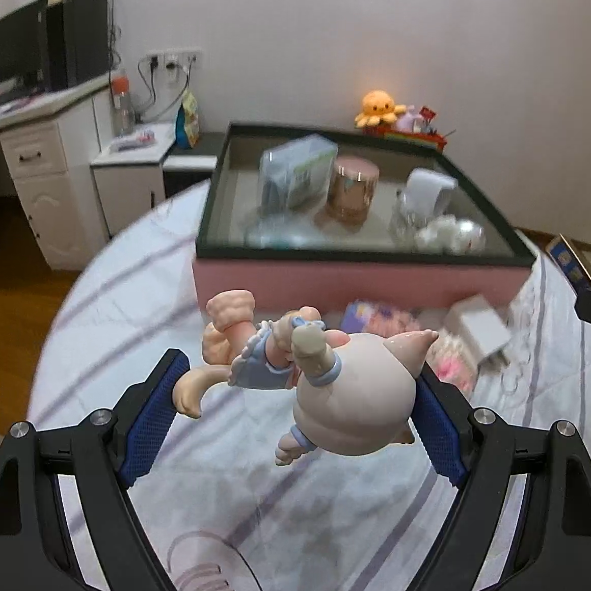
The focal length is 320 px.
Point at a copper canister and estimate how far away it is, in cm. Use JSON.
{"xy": [354, 178], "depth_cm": 27.8}
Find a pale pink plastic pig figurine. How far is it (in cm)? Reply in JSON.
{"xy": [354, 382], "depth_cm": 7.8}
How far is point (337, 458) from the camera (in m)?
0.148
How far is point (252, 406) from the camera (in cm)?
16.7
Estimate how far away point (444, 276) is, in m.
0.211
